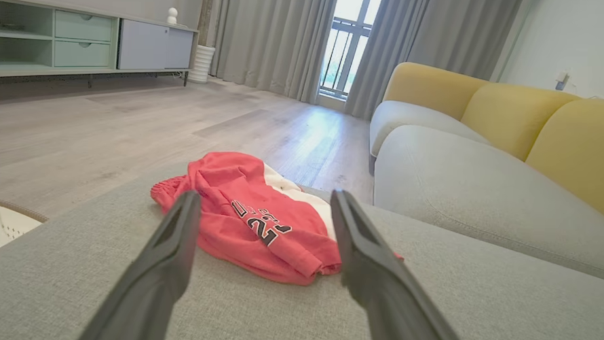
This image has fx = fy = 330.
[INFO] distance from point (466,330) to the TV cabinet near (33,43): 2.14 m.
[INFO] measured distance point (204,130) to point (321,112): 1.73 m.
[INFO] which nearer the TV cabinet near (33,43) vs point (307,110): The TV cabinet near (33,43).
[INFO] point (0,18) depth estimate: 1.47 m.
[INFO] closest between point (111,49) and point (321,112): Point (111,49).
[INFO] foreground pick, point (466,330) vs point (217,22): Point (466,330).
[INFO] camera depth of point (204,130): 1.89 m.
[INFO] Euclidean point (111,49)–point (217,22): 1.98 m.
